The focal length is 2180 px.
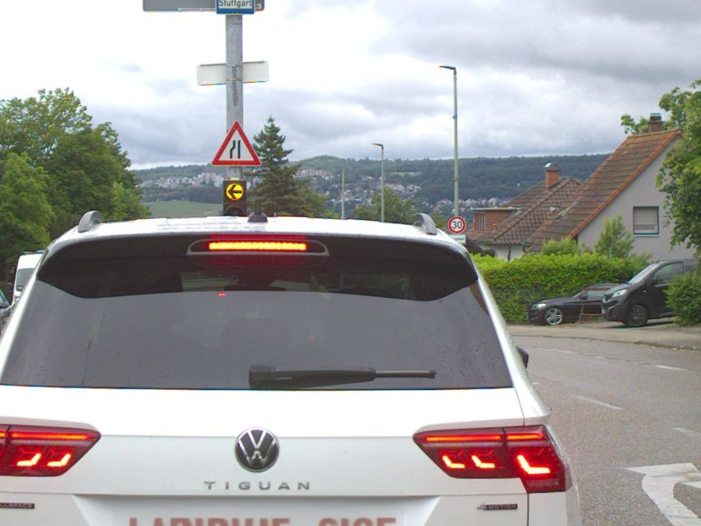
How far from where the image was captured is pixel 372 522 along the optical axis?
5.40 metres

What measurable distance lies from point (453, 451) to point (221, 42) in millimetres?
30268

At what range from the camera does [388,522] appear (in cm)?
539

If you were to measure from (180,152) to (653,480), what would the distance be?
67.2 ft

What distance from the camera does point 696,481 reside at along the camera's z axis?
1587 centimetres

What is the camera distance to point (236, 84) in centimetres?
3559

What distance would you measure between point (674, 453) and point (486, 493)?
13081 mm

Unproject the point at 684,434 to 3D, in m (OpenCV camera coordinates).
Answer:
(3.20, 1.62, 20.83)

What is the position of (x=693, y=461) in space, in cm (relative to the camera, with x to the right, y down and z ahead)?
(274, 158, 1745)

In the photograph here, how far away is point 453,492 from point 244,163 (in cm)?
3020

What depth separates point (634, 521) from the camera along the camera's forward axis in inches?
523

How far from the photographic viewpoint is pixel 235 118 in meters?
35.3

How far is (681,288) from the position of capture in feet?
202

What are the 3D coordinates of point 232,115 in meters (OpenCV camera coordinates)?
(-1.94, -2.40, 35.57)

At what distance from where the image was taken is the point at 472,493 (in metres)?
5.49

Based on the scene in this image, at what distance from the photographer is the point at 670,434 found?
2057 centimetres
